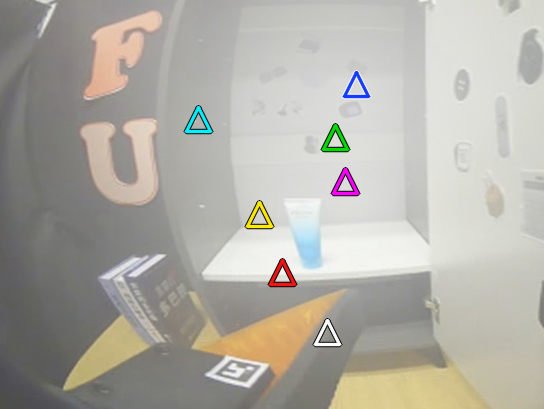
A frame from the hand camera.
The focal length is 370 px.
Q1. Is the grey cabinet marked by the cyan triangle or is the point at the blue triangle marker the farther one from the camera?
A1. The point at the blue triangle marker.

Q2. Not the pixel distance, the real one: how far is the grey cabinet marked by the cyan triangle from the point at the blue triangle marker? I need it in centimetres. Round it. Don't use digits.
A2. Thirty-five centimetres.

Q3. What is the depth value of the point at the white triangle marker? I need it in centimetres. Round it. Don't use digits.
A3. Twelve centimetres.

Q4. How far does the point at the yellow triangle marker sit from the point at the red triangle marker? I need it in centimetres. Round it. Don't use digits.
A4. Twenty-five centimetres.

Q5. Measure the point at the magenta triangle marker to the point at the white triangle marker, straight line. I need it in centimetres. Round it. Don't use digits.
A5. Sixty-nine centimetres.

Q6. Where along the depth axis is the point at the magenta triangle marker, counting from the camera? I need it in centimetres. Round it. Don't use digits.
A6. Seventy-nine centimetres.

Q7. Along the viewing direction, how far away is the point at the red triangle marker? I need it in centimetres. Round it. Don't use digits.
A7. Sixty centimetres.

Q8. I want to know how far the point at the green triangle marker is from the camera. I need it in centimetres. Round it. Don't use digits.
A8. Seventy-seven centimetres.

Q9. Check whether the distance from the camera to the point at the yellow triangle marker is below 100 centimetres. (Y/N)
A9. Y.

